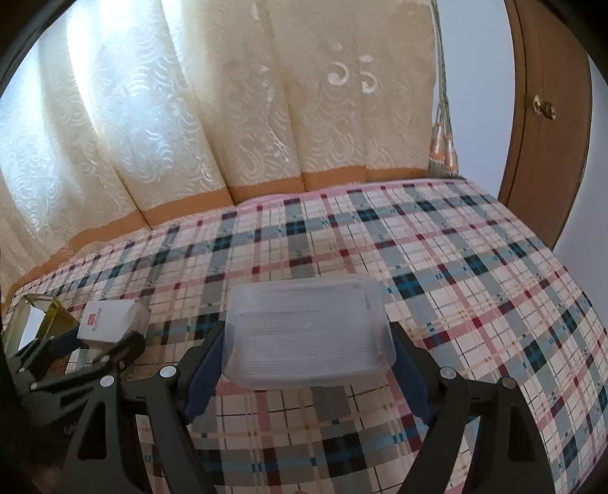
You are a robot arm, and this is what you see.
Q: Is the camera closer to point x=187, y=398 than to point x=147, y=296? Format: JSON
A: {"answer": true}
Q: Estimate how far from the lens point x=463, y=232 is. [inches] Format: JSON
A: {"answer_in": 8.8}
Q: nearer the camera? point x=215, y=174 or point x=420, y=382
Format: JSON
A: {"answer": "point x=420, y=382"}
